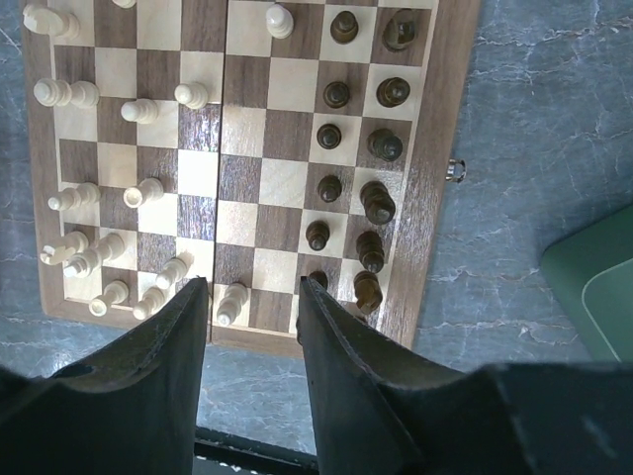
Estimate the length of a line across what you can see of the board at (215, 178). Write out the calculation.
Actual span ≈ 28.5 cm
Edge pixels: (33, 178), (444, 178)
Apparent span = 444 − 33 = 411 px
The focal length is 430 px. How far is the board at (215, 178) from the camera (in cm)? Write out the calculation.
Depth = focal length × actual span ÷ apparent span = 430 × 28.5 ÷ 411 = 29.8 cm
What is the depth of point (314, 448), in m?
0.364
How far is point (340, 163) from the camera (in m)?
0.270
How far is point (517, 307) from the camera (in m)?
0.300
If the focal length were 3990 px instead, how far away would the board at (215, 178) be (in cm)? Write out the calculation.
Depth = focal length × actual span ÷ apparent span = 3990 × 28.5 ÷ 411 = 276.7 cm
